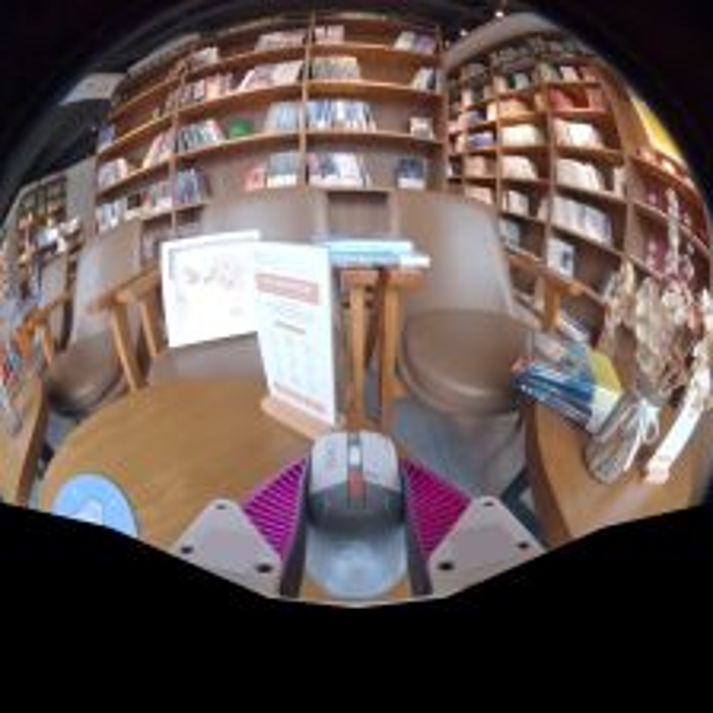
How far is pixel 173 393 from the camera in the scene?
0.362 meters

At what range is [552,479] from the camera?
251mm

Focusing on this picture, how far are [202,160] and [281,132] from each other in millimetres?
686

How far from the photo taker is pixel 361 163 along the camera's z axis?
4.512ft

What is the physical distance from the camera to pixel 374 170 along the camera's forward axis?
159.6 cm

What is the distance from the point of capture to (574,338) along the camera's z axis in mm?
1616

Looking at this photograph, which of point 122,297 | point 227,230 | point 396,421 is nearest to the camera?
point 122,297

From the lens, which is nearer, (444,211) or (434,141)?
(444,211)

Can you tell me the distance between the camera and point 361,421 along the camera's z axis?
0.341 meters

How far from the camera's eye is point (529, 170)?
1615mm

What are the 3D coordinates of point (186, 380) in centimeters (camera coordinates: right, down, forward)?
(-27.7, 4.1, 39.1)

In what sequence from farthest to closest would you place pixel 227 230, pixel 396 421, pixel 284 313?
1. pixel 396 421
2. pixel 227 230
3. pixel 284 313

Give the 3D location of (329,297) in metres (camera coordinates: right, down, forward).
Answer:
(-0.022, -0.048, 0.227)

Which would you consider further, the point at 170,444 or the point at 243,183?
the point at 243,183

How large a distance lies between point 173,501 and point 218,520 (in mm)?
220

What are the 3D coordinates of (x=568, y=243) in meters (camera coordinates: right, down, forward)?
(1.729, -0.912, 1.627)

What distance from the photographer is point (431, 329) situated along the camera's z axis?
30.16 inches

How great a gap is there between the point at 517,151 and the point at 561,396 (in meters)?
2.641

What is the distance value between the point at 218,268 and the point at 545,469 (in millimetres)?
827

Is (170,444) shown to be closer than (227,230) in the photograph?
Yes

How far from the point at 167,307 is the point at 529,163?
2.716 m

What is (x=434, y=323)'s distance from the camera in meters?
0.799

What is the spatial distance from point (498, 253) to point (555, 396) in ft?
2.396
